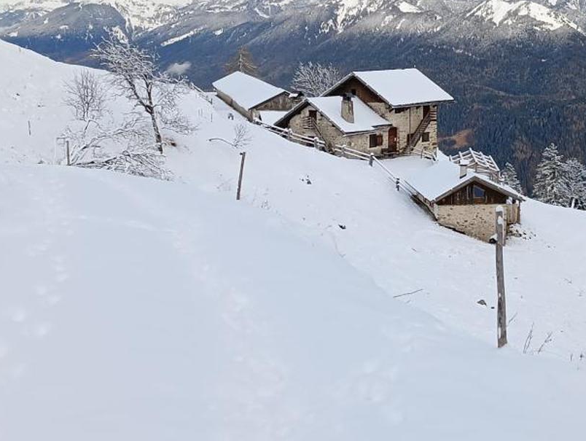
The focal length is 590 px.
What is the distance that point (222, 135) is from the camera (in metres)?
40.1

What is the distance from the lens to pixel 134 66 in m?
36.1

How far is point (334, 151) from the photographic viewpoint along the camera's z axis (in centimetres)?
4836

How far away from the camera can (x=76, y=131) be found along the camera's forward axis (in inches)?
1345

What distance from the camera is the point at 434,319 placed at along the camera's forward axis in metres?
12.5

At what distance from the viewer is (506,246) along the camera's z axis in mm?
33814

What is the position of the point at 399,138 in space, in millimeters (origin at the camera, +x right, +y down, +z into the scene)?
(9357, -7193, 50849)

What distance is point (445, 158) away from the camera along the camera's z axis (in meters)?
48.0

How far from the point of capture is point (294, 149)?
41.1 m

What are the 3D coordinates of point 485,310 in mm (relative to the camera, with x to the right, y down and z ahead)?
(6743, 3048, 20737)

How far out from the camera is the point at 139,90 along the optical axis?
37.1m

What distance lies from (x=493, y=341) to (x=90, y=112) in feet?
91.6

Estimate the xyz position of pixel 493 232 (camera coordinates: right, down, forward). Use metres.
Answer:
(12.87, 0.73, 37.31)
